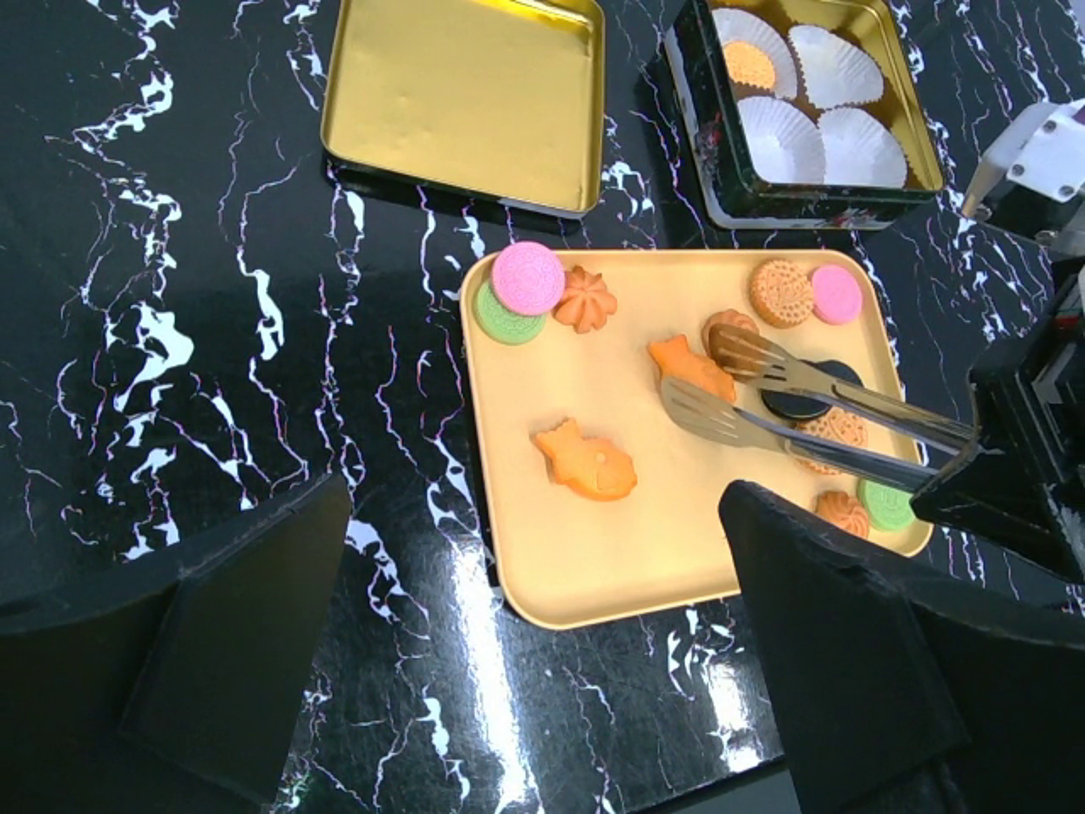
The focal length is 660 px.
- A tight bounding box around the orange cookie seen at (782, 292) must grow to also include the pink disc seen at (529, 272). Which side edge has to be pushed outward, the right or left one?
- Left.
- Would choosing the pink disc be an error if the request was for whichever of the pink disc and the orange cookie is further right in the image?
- Yes.
